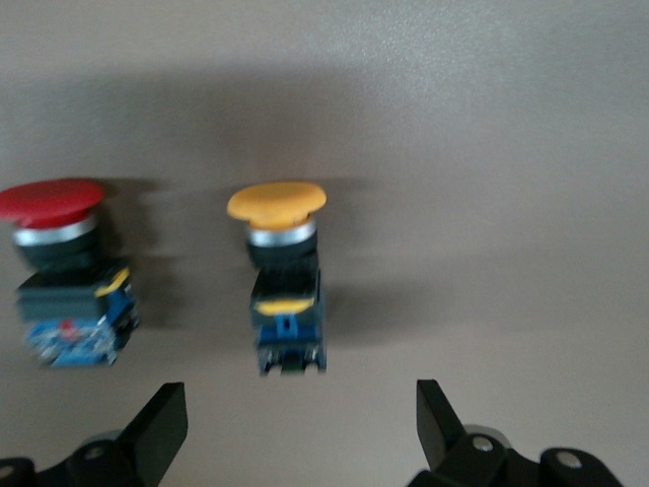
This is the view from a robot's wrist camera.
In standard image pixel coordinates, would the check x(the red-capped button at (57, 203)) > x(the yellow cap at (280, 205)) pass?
no

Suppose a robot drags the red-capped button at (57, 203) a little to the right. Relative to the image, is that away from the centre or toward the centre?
toward the centre

